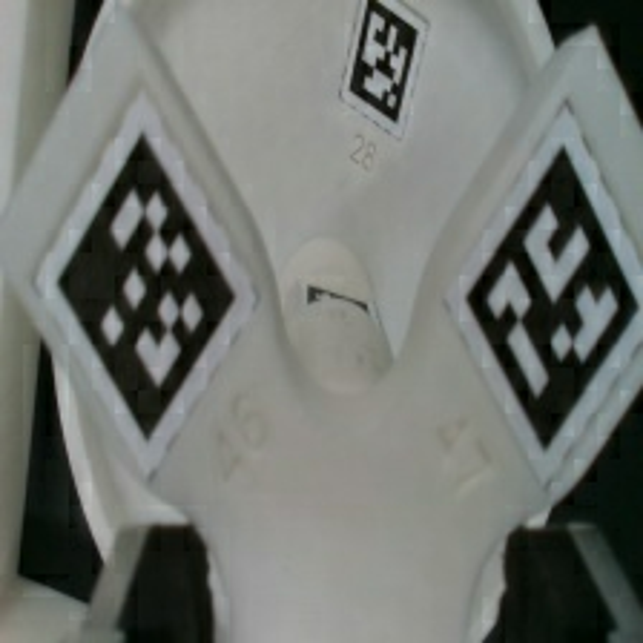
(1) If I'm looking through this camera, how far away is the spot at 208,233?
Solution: 2.5 in
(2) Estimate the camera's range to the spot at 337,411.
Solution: 2.8 in
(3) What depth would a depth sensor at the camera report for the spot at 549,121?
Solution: 2.4 in
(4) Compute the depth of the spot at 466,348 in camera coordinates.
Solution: 2.6 in
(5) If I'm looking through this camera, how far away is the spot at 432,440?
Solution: 2.7 in
